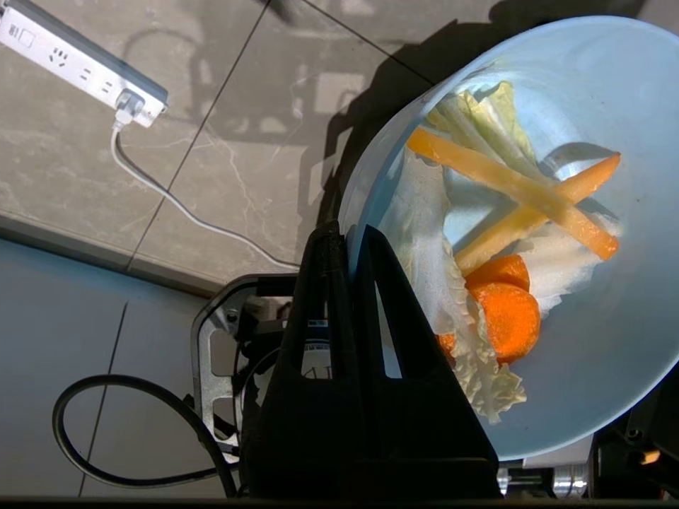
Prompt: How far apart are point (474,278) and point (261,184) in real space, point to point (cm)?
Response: Looks like 70.3 centimeters.

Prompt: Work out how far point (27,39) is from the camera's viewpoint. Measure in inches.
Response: Approximately 21.8 inches.

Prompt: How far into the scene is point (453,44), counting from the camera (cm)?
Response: Roughly 64.7 centimeters from the viewpoint.

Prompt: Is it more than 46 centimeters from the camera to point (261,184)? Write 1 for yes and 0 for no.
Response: 1

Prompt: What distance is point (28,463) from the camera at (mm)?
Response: Depth: 631 millimeters.

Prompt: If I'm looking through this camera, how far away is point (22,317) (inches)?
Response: It's roughly 29.4 inches from the lens.

